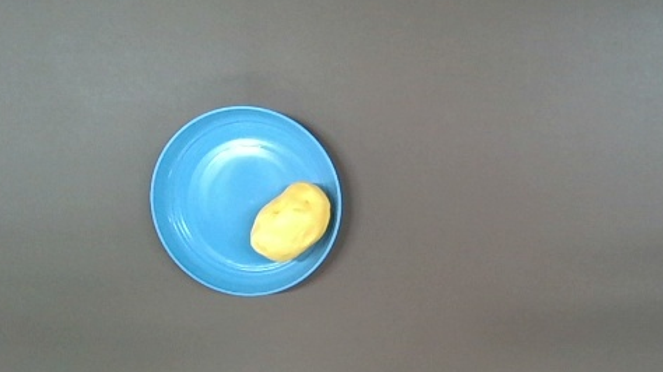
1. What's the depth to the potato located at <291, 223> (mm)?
The depth of the potato located at <291, 223> is 537 millimetres.
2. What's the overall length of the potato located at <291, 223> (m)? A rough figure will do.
The longest measurement of the potato located at <291, 223> is around 0.09 metres.
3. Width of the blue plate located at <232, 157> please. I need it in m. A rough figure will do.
The blue plate located at <232, 157> is approximately 0.20 metres in width.
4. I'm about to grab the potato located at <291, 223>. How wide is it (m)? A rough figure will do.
The potato located at <291, 223> is roughly 0.06 metres across.
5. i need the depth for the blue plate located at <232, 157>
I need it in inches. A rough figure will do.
The estimated depth of the blue plate located at <232, 157> from the camera is 23 inches.
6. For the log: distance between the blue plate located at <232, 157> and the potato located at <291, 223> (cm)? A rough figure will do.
The estimated distance from the potato located at <291, 223> to the blue plate located at <232, 157> is 11 centimetres.
